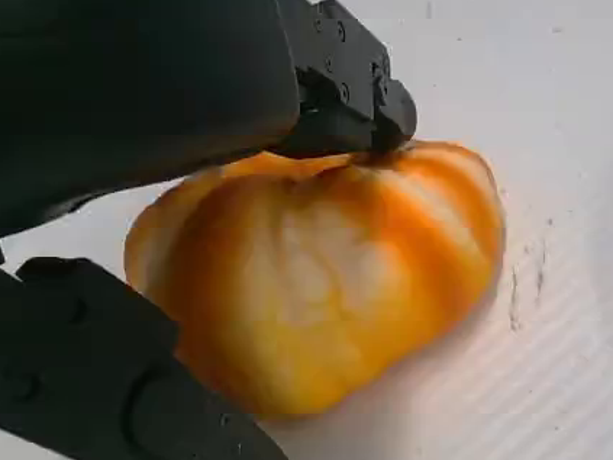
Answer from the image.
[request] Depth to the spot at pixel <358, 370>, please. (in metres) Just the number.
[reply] 0.135
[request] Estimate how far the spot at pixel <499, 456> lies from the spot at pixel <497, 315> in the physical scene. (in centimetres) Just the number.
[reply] 4.0
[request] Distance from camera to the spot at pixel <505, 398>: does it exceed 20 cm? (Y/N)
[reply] N.
